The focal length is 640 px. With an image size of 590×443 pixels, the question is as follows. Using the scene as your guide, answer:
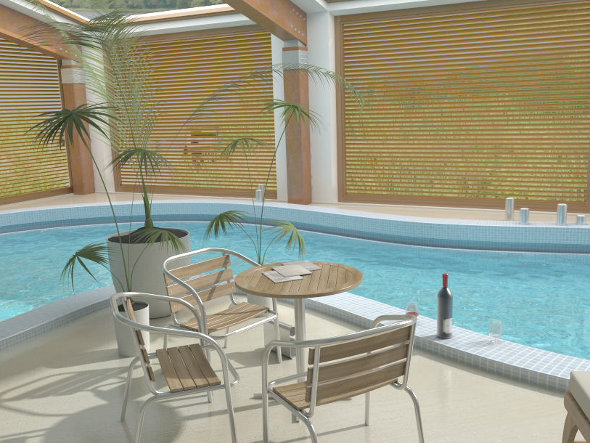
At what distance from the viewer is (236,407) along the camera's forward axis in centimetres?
357

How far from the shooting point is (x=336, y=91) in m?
10.6

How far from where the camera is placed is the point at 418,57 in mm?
10069

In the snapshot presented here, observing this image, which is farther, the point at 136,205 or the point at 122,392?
the point at 136,205

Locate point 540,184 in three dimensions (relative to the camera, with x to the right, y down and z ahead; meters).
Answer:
(6.65, -0.99, 17.47)

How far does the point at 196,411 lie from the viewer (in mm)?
3538

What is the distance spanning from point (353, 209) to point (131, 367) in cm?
698

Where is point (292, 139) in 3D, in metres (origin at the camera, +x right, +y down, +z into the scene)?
(-0.04, -1.34, 10.51)

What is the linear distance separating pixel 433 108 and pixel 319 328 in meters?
6.24

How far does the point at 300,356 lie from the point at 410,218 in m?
5.44

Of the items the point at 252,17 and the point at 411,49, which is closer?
the point at 252,17

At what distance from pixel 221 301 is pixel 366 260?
9.19ft

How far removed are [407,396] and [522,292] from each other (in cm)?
320

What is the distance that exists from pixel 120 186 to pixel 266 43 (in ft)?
14.2

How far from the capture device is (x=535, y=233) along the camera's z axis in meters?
7.90

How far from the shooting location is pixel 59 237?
10.0 m

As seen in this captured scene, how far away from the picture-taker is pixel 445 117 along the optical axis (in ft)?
33.0

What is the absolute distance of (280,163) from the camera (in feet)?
36.2

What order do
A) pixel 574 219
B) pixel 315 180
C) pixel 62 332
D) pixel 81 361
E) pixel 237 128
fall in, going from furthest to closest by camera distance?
pixel 237 128, pixel 315 180, pixel 574 219, pixel 62 332, pixel 81 361

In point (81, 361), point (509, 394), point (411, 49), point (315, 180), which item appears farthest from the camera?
point (315, 180)

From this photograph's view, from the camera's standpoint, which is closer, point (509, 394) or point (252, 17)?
point (509, 394)

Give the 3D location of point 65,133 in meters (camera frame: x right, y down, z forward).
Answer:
(-4.68, -1.78, 13.17)

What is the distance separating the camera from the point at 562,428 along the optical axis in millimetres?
3225
